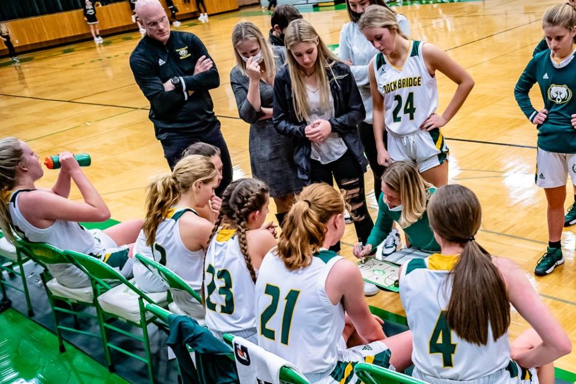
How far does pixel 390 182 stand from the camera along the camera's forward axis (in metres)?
3.10

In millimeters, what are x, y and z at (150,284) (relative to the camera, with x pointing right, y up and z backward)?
(-778, -524, -3230)

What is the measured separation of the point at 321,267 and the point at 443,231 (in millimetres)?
460

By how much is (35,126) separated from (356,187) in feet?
25.8

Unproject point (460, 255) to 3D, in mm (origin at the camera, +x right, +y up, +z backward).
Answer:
(581, -213, -1927)

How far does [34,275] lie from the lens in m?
4.70

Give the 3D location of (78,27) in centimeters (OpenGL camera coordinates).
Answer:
(-799, 627, -2178)

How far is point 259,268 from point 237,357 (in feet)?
1.35

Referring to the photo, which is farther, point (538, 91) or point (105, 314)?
point (538, 91)

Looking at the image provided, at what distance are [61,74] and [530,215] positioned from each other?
13.9m

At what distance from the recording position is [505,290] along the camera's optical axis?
1.87 meters

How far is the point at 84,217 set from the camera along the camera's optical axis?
3.38 m

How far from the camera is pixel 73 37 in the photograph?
22.2 m

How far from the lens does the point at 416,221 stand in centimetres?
312

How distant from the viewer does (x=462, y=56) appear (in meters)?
9.32

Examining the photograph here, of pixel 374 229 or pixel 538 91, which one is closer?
pixel 374 229

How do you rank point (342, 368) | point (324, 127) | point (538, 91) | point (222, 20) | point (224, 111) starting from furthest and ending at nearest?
point (222, 20) > point (224, 111) > point (538, 91) > point (324, 127) > point (342, 368)

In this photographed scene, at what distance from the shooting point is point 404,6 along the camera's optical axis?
1731 centimetres

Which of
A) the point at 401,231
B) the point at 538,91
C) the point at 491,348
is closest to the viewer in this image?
the point at 491,348

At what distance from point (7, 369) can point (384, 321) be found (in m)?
2.35

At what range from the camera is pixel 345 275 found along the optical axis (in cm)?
212

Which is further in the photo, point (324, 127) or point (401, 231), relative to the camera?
point (401, 231)

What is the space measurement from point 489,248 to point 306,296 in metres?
2.29
